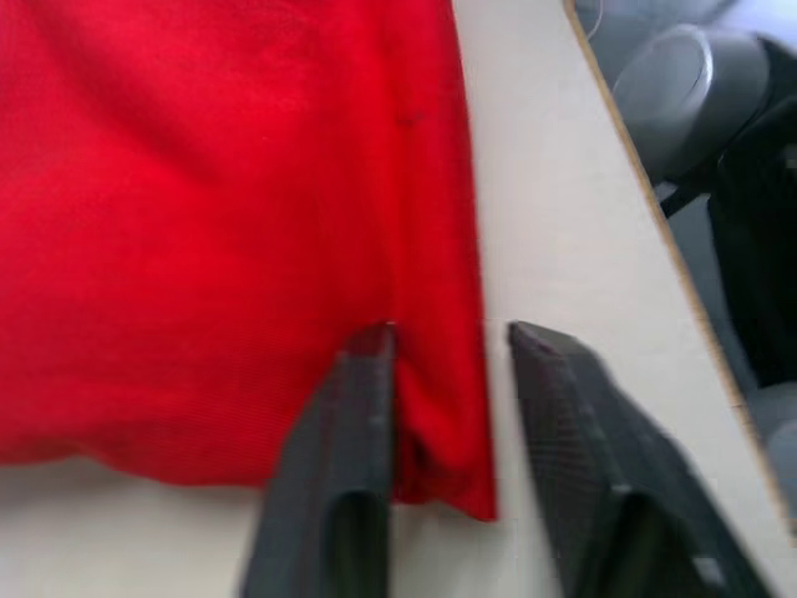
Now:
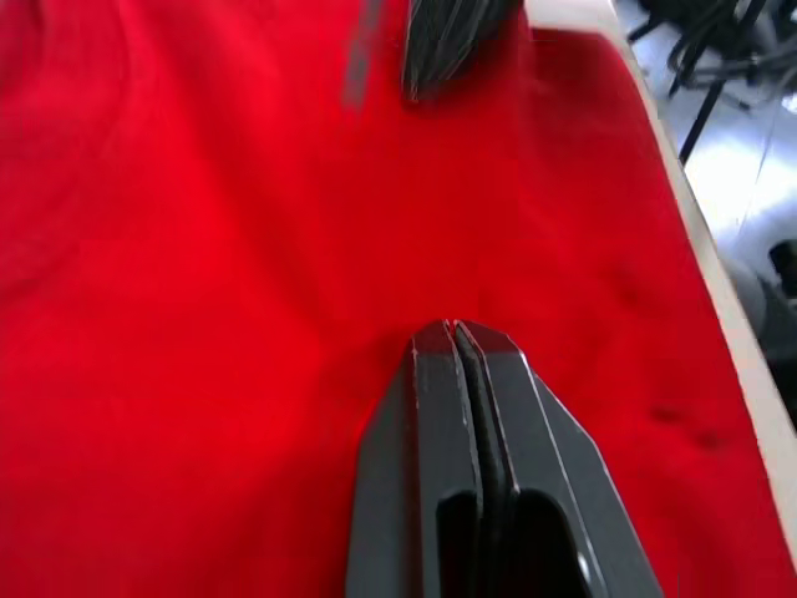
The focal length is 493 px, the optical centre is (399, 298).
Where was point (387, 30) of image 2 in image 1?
out of view
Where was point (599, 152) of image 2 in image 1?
out of view
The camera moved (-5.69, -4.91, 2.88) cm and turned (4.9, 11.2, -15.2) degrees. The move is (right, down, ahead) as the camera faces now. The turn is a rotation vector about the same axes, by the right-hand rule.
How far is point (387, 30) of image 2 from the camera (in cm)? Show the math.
In image 1: out of view, so can't triangulate
Depth by eye ~ 13.1 cm
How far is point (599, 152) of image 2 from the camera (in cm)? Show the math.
In image 1: out of view, so can't triangulate
Depth by eye ~ 13.0 cm
